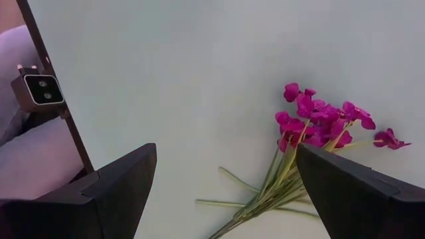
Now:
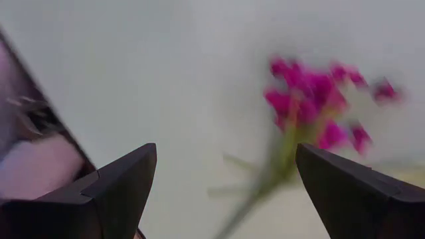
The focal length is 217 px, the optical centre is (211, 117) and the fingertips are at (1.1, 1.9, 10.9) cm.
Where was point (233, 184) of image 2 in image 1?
[223, 197]
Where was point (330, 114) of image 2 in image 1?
[333, 146]
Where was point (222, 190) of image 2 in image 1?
[211, 201]
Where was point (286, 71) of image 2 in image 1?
[298, 95]
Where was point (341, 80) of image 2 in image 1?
[350, 117]
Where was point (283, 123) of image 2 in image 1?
[287, 148]
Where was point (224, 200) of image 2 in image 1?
[211, 211]
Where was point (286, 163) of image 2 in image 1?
[281, 185]
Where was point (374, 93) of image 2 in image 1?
[377, 138]
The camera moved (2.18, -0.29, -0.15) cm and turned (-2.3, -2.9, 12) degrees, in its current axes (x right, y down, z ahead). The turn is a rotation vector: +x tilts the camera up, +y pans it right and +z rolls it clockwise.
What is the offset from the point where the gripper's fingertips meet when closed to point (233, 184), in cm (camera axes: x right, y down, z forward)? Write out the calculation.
Match in image 1: (223, 197)
Lens distortion: small
With the camera's turn undone = (223, 197) rotated by (2.3, 2.9, -12) degrees = (249, 182)
Disparity in x = 249 - 233 = 16 px
Pixels from centre = 249 - 211 = 38 px
Depth = (focal length * move right - pixels from centre * move ahead) / disparity = (217 * 2.18 - 38 * (-0.15)) / 16 = (473.06 - (-5.7)) / 16 = 478.76 / 16 = 29.9 cm
Right of the camera = (x - centre x) * depth / focal length = (233 - 211) * 29.9 / 217 = 3.0 cm
Down from the camera = (y - centre y) * depth / focal length = (184 - 117) * 29.9 / 217 = 9.2 cm
From the fingertips = (right, down, depth) - fingertips = (3.0, 9.2, 29.9) - (1.1, 1.9, 10.9) = (1.9, 7.3, 19.0) cm
Would closing now pinch that exact spot? no
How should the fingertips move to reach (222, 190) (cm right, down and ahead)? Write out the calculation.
Match in image 1: (211, 201)
Lens distortion: small
With the camera's turn undone = (211, 201) rotated by (2.3, 2.9, -12) degrees = (238, 189)
Disparity in x = 238 - 222 = 16 px
Pixels from centre = 238 - 211 = 27 px
Depth = (focal length * move right - pixels from centre * move ahead) / disparity = (217 * 2.18 - 27 * (-0.15)) / 16 = (473.06 - (-4.05)) / 16 = 477.11 / 16 = 29.8 cm
Right of the camera ≈ 1.5 cm
Down from the camera ≈ 10.2 cm
From the fingertips = (right, down, depth) - fingertips = (1.5, 10.2, 29.8) - (1.1, 1.9, 10.9) = (0.4, 8.3, 18.9) cm
Would closing now pinch that exact spot? no
